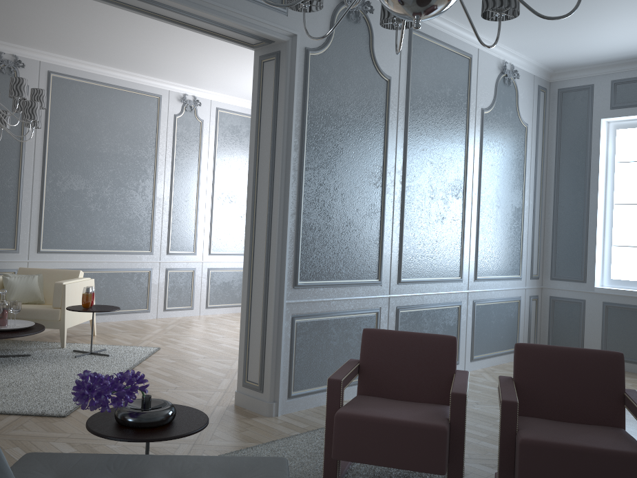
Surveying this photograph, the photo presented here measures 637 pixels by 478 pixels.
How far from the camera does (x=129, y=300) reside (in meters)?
6.84

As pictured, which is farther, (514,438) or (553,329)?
(553,329)

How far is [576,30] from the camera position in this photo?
4.70m

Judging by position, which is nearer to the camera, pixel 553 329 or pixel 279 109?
pixel 279 109

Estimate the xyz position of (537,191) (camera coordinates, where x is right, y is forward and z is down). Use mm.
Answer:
(2089, 5823, -451)

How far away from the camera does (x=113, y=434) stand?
1.98m

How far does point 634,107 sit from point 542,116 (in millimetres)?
794

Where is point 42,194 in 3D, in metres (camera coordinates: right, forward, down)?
(-2.77, 6.11, -0.45)

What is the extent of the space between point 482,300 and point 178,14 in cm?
336

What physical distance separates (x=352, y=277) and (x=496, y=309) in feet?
6.34

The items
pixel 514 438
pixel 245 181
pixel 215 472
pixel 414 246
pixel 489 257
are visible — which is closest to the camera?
pixel 215 472

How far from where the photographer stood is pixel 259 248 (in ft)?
12.0

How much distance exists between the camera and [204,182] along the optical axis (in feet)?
24.5

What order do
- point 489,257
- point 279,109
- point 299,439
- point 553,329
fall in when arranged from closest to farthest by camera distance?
point 299,439
point 279,109
point 489,257
point 553,329

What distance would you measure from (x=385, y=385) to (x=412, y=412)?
36 centimetres

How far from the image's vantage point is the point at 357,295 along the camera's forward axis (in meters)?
4.04

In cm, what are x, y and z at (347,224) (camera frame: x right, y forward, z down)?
(19, 395, -9)

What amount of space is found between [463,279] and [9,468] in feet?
13.7

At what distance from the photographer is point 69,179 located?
630cm

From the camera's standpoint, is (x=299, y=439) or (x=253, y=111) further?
(x=253, y=111)

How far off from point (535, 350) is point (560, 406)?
0.25 meters

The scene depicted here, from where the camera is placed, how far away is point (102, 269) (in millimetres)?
6601

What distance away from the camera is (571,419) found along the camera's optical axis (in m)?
2.62
